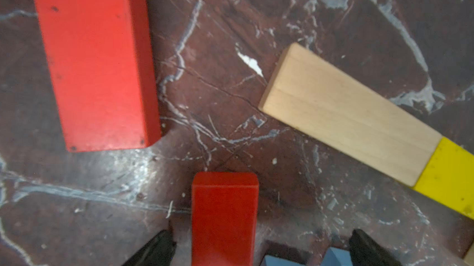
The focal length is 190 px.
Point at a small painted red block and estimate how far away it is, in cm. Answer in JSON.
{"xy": [224, 192], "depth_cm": 8.3}
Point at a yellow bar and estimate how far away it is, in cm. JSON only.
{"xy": [458, 179], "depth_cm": 10.2}
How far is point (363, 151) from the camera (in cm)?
9.1
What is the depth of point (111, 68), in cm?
6.7
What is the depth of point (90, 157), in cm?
8.5
